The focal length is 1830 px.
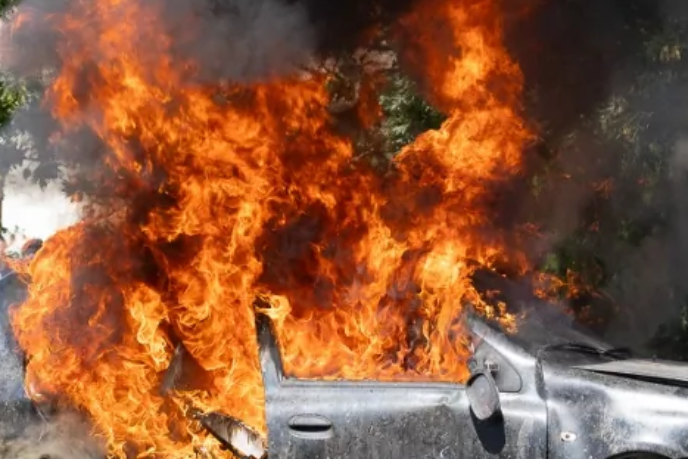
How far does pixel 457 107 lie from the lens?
34.9 feet

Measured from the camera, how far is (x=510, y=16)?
35.3 ft

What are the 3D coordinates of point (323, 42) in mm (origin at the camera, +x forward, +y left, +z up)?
(10289, 115, 1052)

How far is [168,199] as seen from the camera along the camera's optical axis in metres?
9.23

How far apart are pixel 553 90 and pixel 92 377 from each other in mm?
3664

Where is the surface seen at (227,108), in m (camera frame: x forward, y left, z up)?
(9.60, 0.61, 0.63)

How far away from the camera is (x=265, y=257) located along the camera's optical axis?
895cm

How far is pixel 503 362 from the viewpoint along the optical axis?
8342mm

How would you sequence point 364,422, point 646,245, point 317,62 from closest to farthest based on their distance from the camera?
point 364,422 → point 317,62 → point 646,245

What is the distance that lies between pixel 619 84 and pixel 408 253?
9.82ft

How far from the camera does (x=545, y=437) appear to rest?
26.7 feet

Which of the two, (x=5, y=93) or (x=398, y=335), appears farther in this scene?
(x=5, y=93)

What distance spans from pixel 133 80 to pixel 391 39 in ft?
6.07

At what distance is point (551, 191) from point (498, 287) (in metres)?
2.67

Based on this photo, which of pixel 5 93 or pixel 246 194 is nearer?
pixel 246 194

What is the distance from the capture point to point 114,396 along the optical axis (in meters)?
8.72

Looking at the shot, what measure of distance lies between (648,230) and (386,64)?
8.95ft

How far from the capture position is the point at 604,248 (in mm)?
12744

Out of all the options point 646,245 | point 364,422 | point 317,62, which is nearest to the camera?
point 364,422

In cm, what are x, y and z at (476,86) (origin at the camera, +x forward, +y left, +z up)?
(1064, -77, 84)

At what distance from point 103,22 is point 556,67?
2.86 m

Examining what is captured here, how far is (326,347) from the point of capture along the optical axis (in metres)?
8.69

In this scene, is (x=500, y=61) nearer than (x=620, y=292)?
Yes
